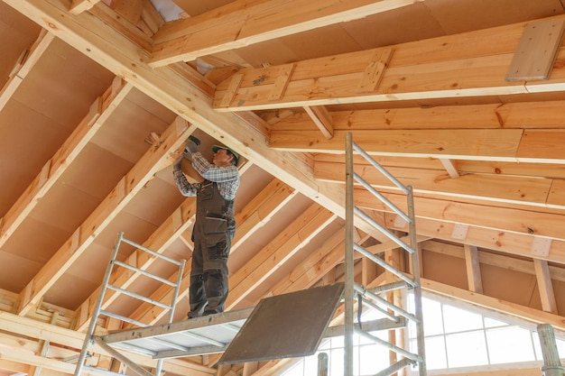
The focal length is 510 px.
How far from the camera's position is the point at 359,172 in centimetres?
422

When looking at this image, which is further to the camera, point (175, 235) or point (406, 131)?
point (175, 235)

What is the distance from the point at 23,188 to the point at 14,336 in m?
1.63

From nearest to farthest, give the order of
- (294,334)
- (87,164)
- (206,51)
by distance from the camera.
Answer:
(294,334)
(206,51)
(87,164)

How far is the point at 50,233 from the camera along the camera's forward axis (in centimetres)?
460

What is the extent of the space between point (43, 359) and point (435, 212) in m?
4.03

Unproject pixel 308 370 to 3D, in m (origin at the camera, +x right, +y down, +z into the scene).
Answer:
(0.30, 2.13, 5.94)

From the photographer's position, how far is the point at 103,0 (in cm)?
328

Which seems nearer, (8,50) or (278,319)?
(278,319)

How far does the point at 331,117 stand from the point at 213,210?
1096mm

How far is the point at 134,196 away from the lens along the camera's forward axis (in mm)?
4227

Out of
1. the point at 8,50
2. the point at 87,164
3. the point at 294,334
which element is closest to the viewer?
the point at 294,334

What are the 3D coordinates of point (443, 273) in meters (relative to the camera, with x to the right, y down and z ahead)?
(1.67, 0.89, 5.29)

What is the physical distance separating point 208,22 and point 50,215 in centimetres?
245

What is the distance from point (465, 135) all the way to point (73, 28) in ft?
7.79

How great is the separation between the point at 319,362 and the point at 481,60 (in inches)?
64.4

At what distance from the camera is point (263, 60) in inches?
139

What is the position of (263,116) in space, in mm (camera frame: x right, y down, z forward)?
(-159, -584, 4172)

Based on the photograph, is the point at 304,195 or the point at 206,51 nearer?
the point at 206,51

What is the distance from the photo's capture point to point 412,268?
9.43ft

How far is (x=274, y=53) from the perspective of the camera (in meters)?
3.40

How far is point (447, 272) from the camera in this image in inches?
207

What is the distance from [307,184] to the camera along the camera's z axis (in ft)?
13.8
